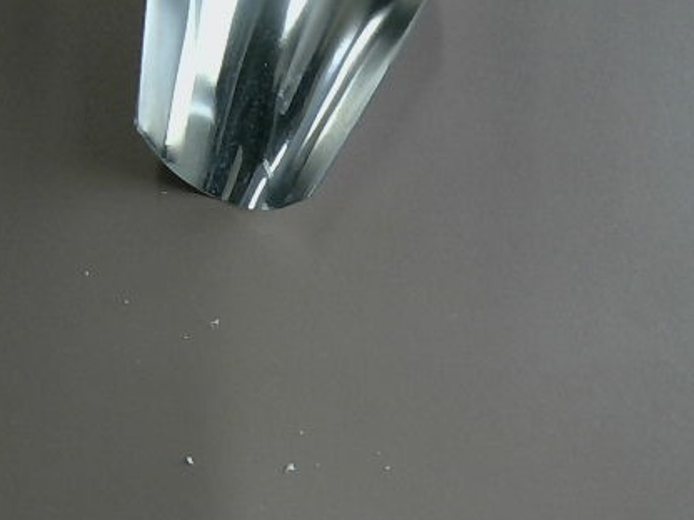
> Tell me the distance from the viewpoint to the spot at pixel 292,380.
roughly 30.1 cm
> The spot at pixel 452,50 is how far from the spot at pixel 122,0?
roughly 12.8 cm
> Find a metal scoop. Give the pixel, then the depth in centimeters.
272,52, 28.0 cm
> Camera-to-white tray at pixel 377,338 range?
no white tray in view
